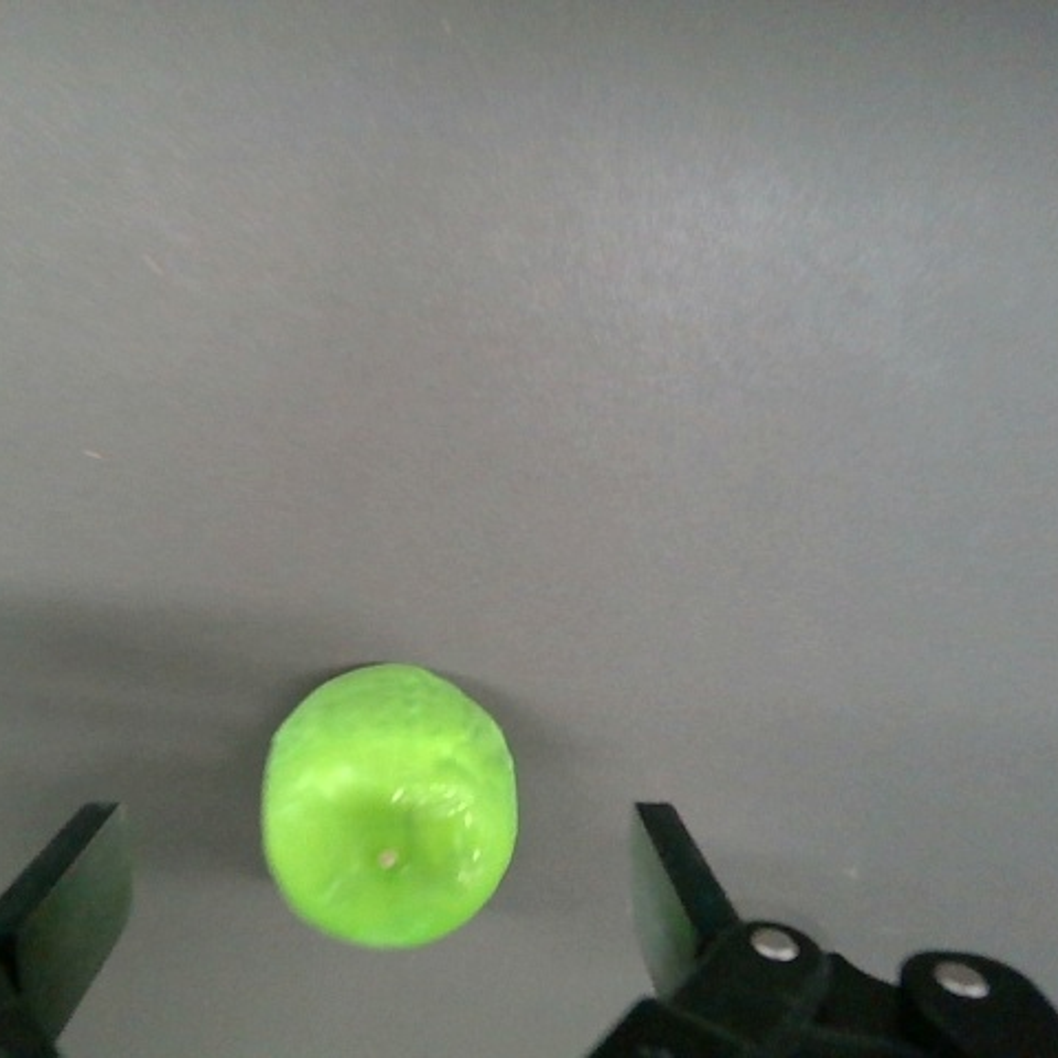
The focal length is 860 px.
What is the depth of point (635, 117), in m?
0.270
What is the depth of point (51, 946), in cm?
12.1
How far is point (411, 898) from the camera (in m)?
0.222
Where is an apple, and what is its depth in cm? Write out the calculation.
Location: (391, 772)
Opposite edges: (390, 664), (390, 946)
Apparent size = 946 - 664 = 282 px
Actual size ≈ 7.8 cm
Depth = focal length × actual size / apparent size = 860 × 7.8 / 282 = 23.8 cm
